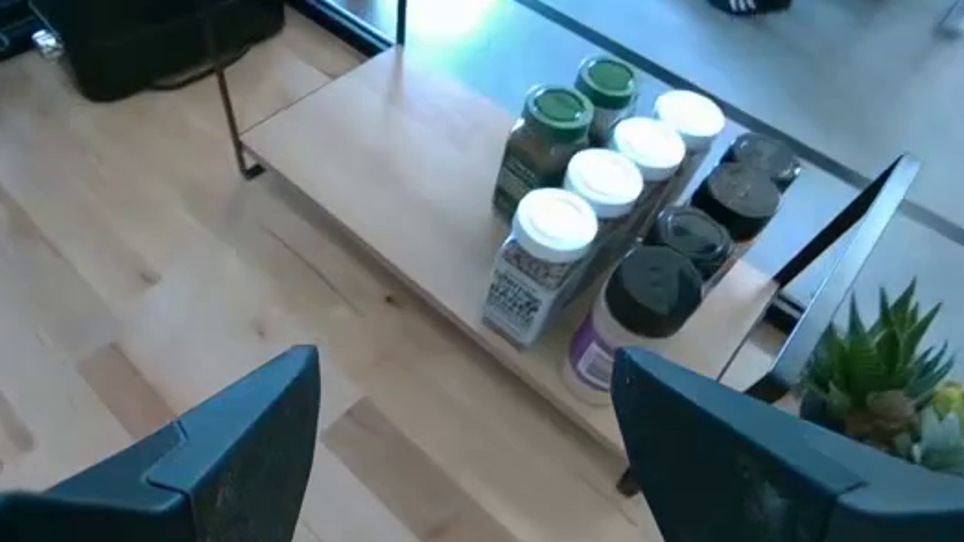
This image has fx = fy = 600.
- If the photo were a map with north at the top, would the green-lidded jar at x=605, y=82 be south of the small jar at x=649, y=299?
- No
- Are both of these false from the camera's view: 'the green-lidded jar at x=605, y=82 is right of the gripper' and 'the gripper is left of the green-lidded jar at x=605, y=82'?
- No
